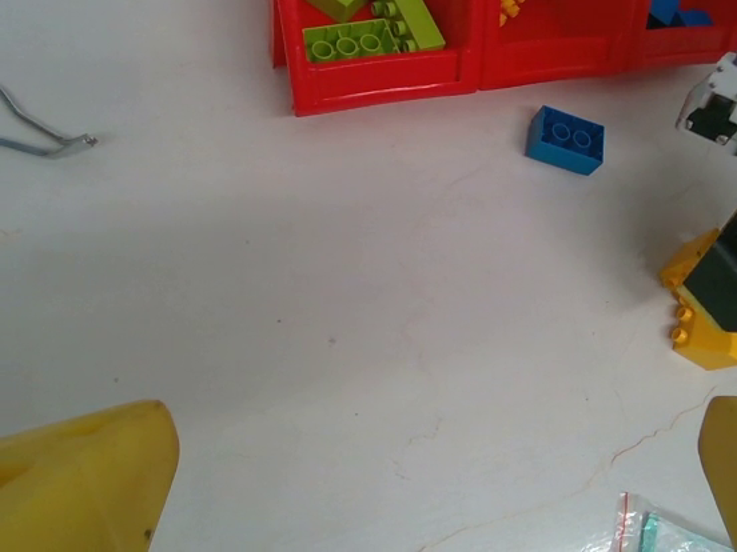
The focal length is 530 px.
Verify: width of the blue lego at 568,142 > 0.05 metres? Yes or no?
no

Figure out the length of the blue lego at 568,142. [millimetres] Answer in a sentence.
The estimate for the length of the blue lego at 568,142 is 52 millimetres.

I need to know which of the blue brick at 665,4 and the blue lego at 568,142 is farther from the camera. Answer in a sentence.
Between the blue lego at 568,142 and the blue brick at 665,4, the one that lies farther from the camera is the blue brick.

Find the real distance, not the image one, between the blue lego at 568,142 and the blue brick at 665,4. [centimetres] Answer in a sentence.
The distance of the blue lego at 568,142 from the blue brick at 665,4 is about 16 centimetres.

